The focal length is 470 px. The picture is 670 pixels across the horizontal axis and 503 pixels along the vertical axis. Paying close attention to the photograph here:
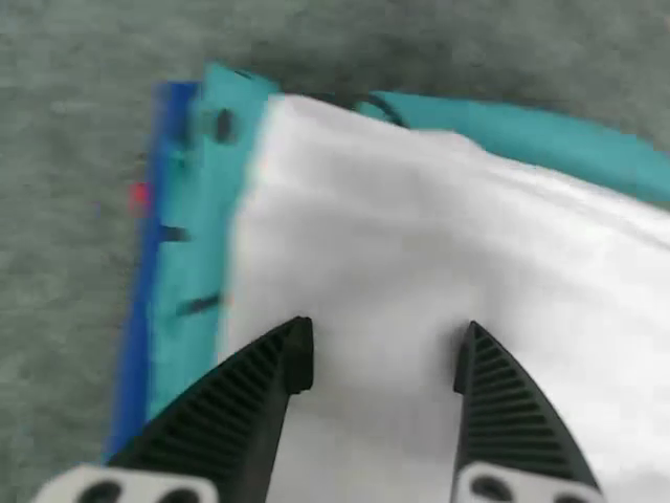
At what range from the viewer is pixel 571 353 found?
13.9 cm

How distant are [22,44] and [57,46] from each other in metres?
0.013

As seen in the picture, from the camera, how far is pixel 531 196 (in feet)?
0.440

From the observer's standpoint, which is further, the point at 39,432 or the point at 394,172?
the point at 39,432

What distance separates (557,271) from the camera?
5.42 inches

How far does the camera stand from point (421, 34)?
217 millimetres

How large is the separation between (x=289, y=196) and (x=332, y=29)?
115 millimetres

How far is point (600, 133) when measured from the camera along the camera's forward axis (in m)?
0.137

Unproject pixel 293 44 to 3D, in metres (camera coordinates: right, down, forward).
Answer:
(-0.023, -0.090, 0.205)

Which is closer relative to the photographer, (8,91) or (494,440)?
(494,440)

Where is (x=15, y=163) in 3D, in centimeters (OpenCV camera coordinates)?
(-12.7, -3.4, 18.1)

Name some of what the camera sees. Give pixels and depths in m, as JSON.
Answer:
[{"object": "teal shirt", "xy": [194, 278], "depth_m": 0.133}, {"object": "plain white shirt", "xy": [419, 252], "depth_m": 0.135}]

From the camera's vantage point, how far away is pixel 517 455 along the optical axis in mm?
82

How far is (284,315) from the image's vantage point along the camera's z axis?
13.0cm

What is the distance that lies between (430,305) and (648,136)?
17.6 cm

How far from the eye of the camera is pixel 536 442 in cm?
8.5

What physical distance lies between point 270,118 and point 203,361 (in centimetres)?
7.0
